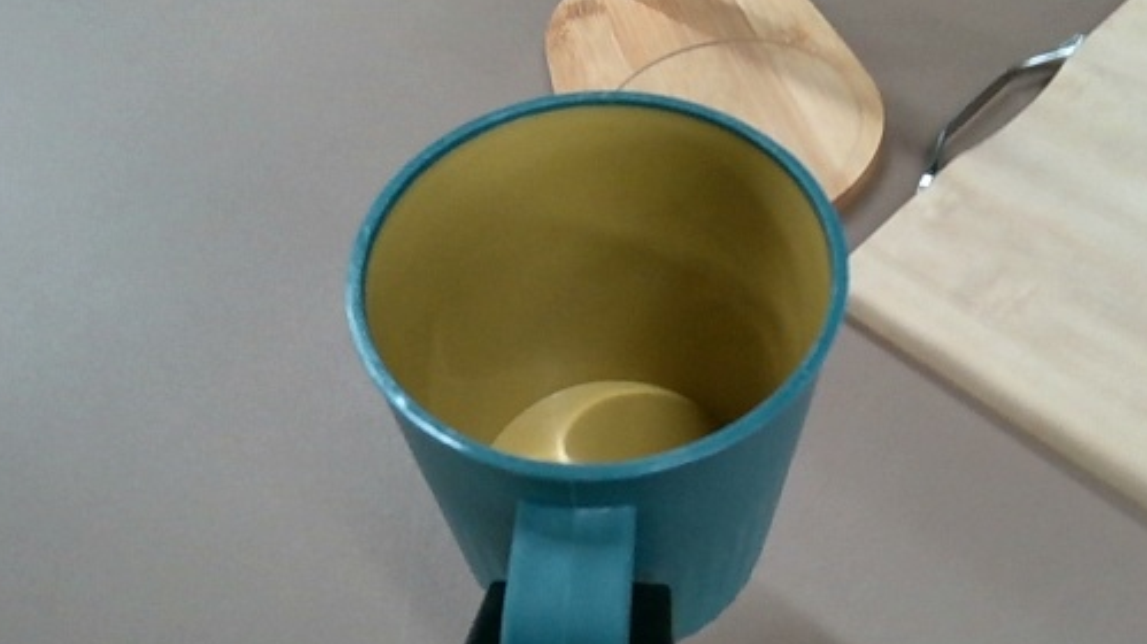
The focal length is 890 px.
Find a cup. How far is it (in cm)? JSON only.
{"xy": [596, 284], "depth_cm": 19.8}
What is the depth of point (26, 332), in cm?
41.6
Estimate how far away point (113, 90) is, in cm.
52.5
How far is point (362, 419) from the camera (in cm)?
35.2
